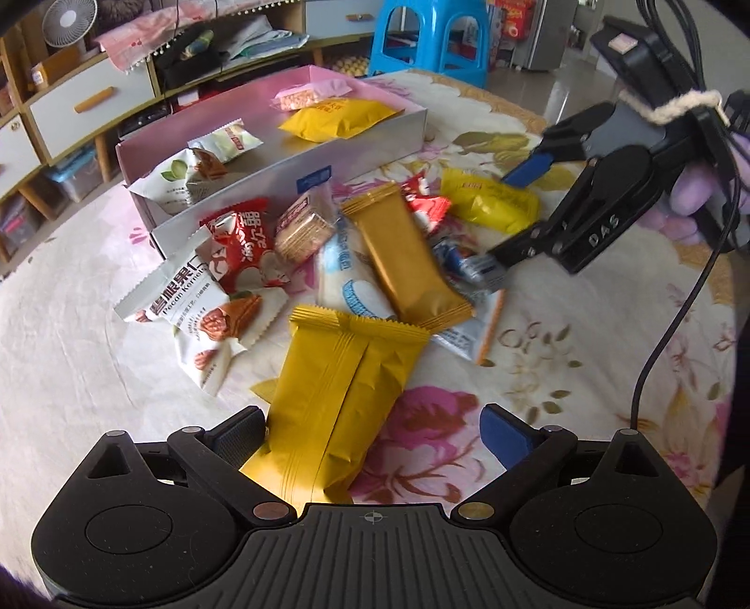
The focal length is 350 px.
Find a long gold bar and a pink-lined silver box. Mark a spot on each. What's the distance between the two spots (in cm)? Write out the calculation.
Long gold bar: at (402, 253), depth: about 19.9 cm
Pink-lined silver box: at (366, 140), depth: about 24.7 cm
Offset across the image: about 10.5 cm
Depth offset = 24.7 - 19.9 = 4.8 cm
Total distance = sqrt(offset across the image^2 + depth offset^2) = sqrt(10.5^2 + 4.8^2) = 11.5 cm
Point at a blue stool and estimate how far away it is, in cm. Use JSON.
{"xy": [422, 33], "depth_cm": 81.8}
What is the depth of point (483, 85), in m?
1.054
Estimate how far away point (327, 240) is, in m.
0.210
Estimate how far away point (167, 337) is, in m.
0.192
